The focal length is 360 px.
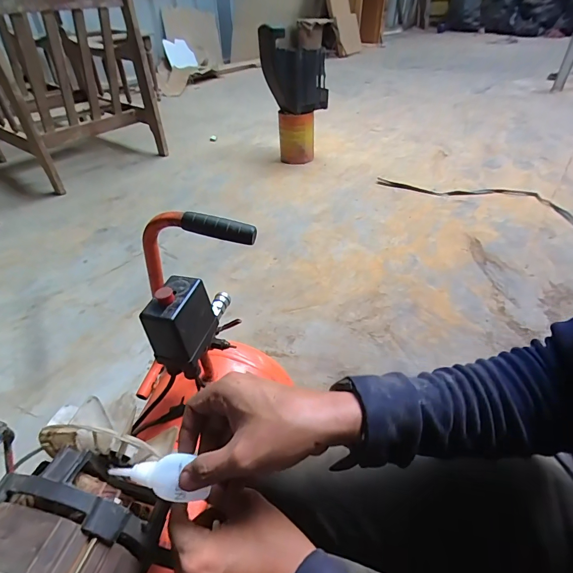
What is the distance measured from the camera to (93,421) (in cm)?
31.2

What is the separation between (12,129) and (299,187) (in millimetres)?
1345

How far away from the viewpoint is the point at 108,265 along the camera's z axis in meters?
1.230

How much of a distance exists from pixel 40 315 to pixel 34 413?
34.6cm

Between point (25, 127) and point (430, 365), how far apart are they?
6.002 feet

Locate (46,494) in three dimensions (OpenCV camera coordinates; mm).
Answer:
(-173, 150, 256)

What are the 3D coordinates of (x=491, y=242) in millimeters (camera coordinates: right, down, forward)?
(747, -159, 1297)

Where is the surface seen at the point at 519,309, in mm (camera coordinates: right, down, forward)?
(661, 67, 1010)

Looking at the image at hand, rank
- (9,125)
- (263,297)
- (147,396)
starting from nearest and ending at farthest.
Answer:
(147,396) → (263,297) → (9,125)

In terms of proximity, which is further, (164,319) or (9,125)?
(9,125)

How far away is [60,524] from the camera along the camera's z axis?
249 mm

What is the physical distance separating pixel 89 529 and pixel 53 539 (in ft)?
0.072

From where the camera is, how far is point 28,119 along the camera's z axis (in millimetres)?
1494

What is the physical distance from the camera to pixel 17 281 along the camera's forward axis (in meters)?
1.160

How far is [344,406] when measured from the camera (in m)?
0.265

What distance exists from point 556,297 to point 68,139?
2.088 metres

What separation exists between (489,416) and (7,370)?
1046mm

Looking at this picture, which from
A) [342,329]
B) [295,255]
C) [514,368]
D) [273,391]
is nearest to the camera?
[273,391]

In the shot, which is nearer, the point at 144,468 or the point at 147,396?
the point at 144,468

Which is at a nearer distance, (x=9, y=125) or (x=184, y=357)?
(x=184, y=357)

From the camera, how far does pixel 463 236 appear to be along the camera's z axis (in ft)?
4.285

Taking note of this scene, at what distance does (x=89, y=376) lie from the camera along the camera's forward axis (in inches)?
34.56

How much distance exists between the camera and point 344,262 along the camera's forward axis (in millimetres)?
1224
